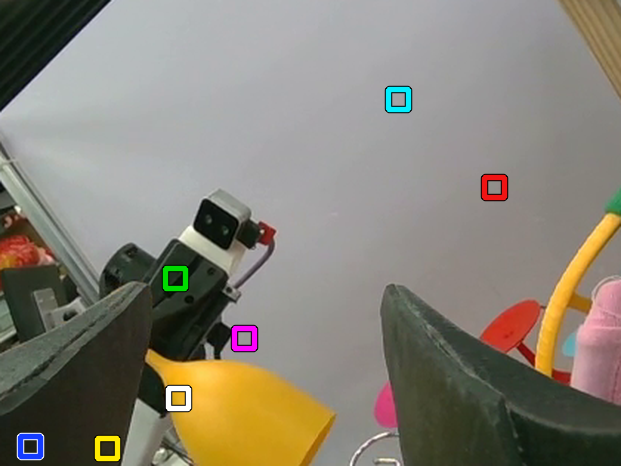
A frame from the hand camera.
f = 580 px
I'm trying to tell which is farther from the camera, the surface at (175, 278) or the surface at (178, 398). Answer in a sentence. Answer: The surface at (175, 278) lies farther out.
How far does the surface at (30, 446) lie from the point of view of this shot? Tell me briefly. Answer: About 0.080 m.
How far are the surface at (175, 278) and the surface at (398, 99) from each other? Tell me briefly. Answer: Around 0.458 m, point to point.
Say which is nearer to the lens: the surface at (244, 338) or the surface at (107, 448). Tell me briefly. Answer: The surface at (107, 448), I think.
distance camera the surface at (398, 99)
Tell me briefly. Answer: Estimated at 0.802 m.
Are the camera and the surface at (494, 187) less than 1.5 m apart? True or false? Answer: True
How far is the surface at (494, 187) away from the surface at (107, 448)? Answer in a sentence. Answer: The distance is about 0.759 m.
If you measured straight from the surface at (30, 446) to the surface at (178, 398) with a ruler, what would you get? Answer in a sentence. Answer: That's roughly 0.298 m.
